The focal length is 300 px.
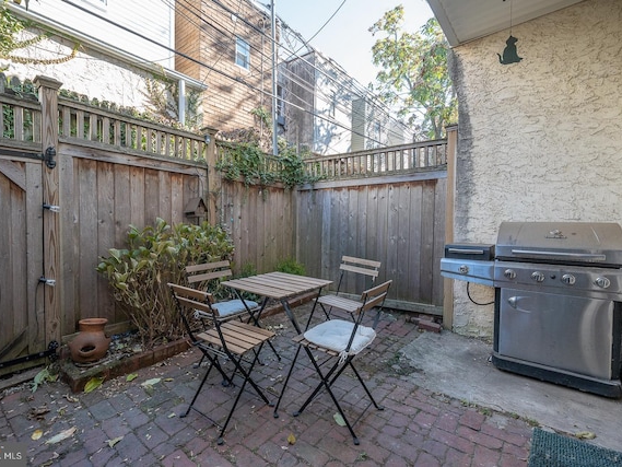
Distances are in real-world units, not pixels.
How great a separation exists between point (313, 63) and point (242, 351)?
10523 millimetres

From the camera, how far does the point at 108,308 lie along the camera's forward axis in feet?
9.94

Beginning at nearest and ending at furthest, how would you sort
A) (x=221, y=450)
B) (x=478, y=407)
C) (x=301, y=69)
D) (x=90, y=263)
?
(x=221, y=450), (x=478, y=407), (x=90, y=263), (x=301, y=69)

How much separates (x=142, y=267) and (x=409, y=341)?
9.76 ft

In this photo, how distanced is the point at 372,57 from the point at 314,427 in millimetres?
10800

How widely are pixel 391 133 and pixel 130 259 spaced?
41.6 feet

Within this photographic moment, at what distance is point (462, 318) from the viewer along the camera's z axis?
143 inches

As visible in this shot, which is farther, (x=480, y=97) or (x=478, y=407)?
(x=480, y=97)

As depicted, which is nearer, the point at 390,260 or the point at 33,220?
the point at 33,220

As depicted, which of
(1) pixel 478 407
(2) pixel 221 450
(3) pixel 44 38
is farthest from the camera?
(3) pixel 44 38

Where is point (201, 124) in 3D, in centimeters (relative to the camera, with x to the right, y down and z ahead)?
(-286, -286, 765)

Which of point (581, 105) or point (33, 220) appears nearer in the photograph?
point (33, 220)

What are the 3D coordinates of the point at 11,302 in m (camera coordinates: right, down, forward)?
(-2.53, 0.58, 2.41)

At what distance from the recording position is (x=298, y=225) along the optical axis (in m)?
5.43

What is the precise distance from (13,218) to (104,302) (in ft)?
3.57

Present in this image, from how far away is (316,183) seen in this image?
5182 mm

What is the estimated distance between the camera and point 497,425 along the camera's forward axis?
2.08m

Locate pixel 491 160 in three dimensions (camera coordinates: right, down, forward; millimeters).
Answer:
(2027, -827, 3421)

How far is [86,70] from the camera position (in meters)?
5.78

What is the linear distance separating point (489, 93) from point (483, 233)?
5.18 feet

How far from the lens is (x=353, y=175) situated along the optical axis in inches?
186

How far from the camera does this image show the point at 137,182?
3.23 m

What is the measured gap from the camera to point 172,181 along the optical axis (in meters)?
3.59
